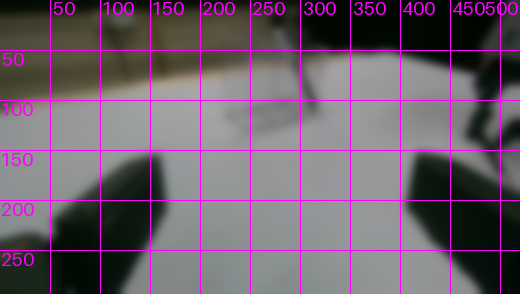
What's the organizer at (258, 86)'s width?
roughly 13.1cm
